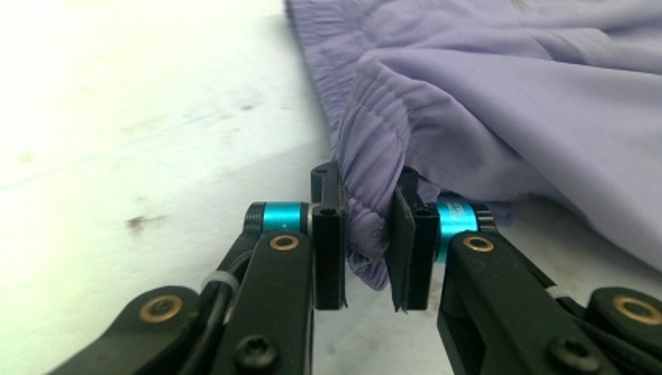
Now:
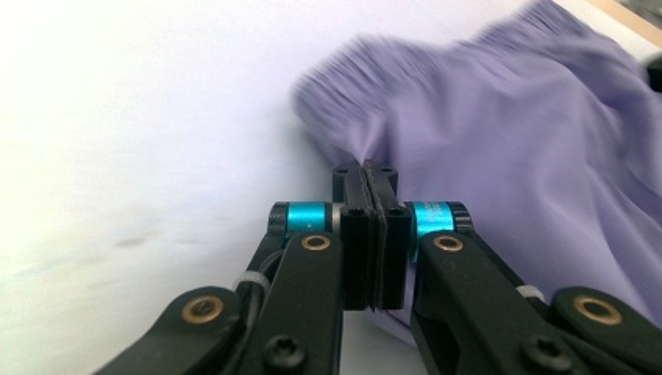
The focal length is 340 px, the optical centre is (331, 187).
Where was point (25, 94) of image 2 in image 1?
[153, 21]
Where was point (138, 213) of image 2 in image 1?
[251, 92]
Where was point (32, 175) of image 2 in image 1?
[174, 70]
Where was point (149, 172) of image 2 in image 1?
[252, 69]
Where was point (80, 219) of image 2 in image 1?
[213, 95]
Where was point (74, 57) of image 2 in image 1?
out of view
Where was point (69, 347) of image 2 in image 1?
[228, 163]
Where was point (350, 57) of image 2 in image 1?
out of view
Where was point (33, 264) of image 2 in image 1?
[192, 119]
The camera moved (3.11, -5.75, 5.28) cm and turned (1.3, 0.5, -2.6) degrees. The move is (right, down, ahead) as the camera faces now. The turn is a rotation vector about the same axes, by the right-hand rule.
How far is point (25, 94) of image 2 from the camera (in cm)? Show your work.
Match in image 1: (153, 21)
Lens distortion: small
Corrected for the turn = (153, 21) rotated by (-1.3, -0.5, 2.6) degrees = (159, 22)
Parallax in x = 159 - 25 = 134 px
Pixels from centre = 159 - 331 = -172 px
Depth = (focal length · move right - pixels from centre · move ahead) / parallax = (340 · 3.11 - (-172) · 5.28) / 134 = (1057.4 - (-908.16)) / 134 = 1965.56 / 134 = 14.7 cm
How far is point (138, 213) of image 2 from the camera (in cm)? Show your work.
Match in image 1: (251, 92)
Lens distortion: small
Corrected for the turn = (251, 92) rotated by (-1.3, -0.5, 2.6) degrees = (253, 97)
Parallax in y = 97 - 213 = -116 px
Pixels from centre = 97 - 187 = -90 px
Depth = (focal length · move down - pixels from centre · move ahead) / parallax = (340 · (-5.75) - (-90) · 5.28) / (-116) = (-1955 - (-475.2)) / (-116) = -1479.8 / (-116) = 12.8 cm
